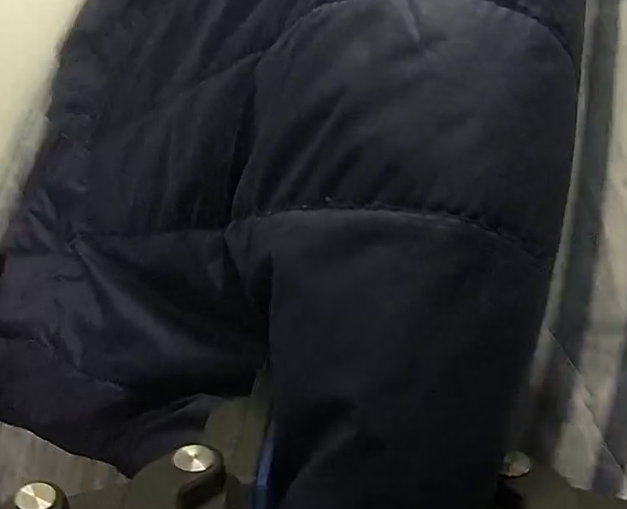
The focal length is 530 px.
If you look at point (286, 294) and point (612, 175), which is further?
point (612, 175)

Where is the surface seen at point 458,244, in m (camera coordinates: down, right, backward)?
(-0.001, 0.022, -0.077)

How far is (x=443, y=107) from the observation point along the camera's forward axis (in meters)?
0.083

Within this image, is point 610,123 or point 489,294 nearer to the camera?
point 489,294

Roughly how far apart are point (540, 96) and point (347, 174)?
38 mm

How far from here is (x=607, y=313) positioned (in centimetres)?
11.8

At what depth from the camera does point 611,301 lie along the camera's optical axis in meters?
0.118

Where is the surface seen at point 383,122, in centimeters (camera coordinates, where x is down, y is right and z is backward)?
(-2.2, 1.2, -8.7)

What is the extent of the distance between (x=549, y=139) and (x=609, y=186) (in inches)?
2.12

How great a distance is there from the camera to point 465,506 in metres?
0.072

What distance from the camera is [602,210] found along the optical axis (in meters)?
0.124

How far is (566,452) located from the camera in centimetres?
11.9

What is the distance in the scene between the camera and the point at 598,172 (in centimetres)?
12.8

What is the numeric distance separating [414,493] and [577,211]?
0.092 metres

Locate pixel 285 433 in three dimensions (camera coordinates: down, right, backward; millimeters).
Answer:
(30, -5, -84)

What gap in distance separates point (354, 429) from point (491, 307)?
0.090 feet

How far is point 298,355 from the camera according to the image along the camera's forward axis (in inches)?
3.37

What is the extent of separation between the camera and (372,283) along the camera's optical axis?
0.081 m

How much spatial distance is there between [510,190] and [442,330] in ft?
0.082

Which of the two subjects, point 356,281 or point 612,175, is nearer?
point 356,281
